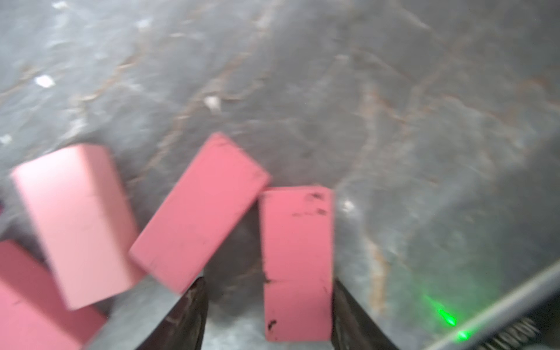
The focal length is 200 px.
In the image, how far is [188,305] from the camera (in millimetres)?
75

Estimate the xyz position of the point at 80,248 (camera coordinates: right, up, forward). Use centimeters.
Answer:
(-7.7, -2.8, 8.0)

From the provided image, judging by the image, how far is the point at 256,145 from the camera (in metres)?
0.09

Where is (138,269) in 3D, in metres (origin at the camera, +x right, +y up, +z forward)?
(-0.057, -0.038, 0.086)

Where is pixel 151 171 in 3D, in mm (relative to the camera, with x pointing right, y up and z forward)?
(-56, 2, 93)

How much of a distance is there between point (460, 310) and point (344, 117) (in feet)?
0.34

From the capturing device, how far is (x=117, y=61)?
8.9 cm

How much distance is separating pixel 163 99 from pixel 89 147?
0.117 ft

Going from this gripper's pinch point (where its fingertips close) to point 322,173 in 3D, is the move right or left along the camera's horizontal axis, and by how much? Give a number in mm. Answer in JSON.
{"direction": "right", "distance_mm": 24}

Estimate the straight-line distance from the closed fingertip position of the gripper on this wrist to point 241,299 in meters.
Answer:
0.02

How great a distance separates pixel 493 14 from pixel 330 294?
0.442ft

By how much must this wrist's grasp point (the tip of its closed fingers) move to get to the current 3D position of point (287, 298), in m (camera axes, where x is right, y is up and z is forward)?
(0.006, 0.005, -0.017)

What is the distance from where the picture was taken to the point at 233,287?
9.6cm

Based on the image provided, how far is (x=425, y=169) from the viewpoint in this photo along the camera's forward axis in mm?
91

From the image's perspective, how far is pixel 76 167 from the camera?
0.08 m

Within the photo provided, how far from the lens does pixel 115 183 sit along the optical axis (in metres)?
0.09

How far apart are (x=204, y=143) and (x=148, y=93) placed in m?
0.03

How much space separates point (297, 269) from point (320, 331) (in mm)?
26

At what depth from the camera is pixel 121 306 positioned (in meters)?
0.10

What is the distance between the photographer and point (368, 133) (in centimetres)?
9.1

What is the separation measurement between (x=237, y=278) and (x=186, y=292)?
0.02m

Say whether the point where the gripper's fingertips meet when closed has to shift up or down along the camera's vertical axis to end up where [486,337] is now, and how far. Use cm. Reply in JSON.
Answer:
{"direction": "down", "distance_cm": 2.3}
